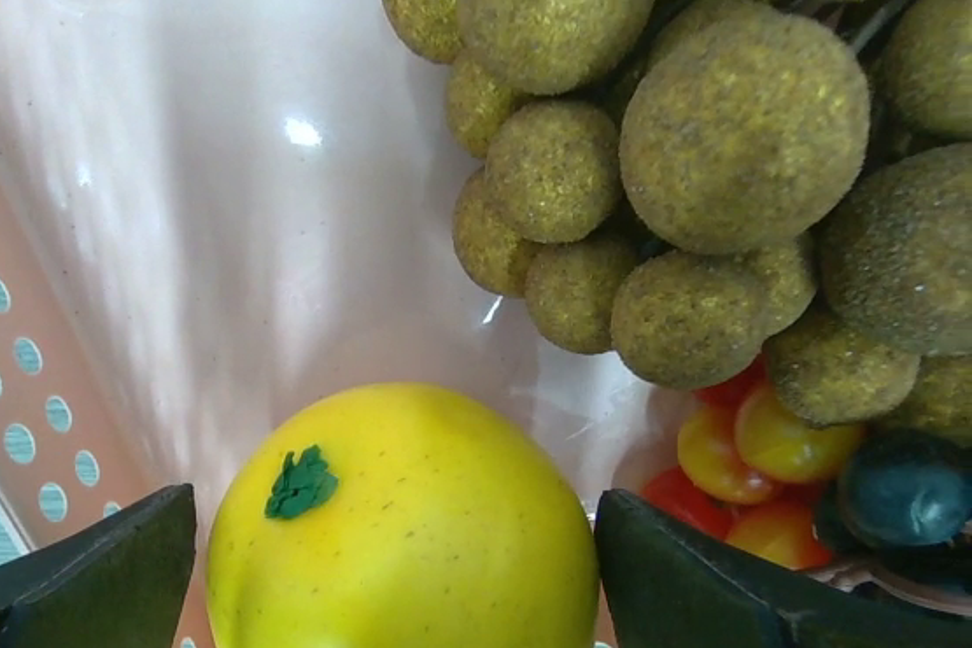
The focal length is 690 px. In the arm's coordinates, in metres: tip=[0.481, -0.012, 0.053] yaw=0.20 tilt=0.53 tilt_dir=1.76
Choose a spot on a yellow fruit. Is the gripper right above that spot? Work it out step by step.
Yellow fruit: at (405, 624)
Where the gripper would land: (392, 500)
Error right in the image ≈ 0.003 m
Error up in the image ≈ -0.001 m
Image right, in the arm's axes = (cos(yaw), sin(yaw)) = (cos(0.20), sin(0.20)) = (0.980, 0.199)
Image up, in the arm's axes = (-sin(yaw), cos(yaw)) = (-0.199, 0.980)
Move = error right * image right + error up * image up = 0.003 * (0.980, 0.199) + (-0.001) * (-0.199, 0.980) = (0.003, 0.000) m
Target = tip + move = (0.481, -0.012) + (0.003, 0.000) = (0.484, -0.012) m
Length of the move = sqrt(0.003^2 + 0.000^2) = 0.003 m
Lined up (within 0.02 m)? 0.003 < 0.02, so yes
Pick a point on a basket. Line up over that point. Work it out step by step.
Basket: at (153, 216)
Where the gripper would land: (392, 500)
Error right in the image ≈ -0.055 m
Error up in the image ≈ 0.058 m
Image right, in the arm's axes = (cos(yaw), sin(yaw)) = (cos(0.20), sin(0.20)) = (0.980, 0.199)
Image up, in the arm's axes = (-sin(yaw), cos(yaw)) = (-0.199, 0.980)
Move = error right * image right + error up * image up = -0.055 * (0.980, 0.199) + 0.058 * (-0.199, 0.980) = (-0.065, 0.046) m
Target = tip + move = (0.481, -0.012) + (-0.065, 0.046) = (0.416, 0.034) m
Length of the move = sqrt((-0.065)^2 + 0.046^2) = 0.080 m
Lined up already (within 0.02 m)? 0.080 >= 0.02, so no
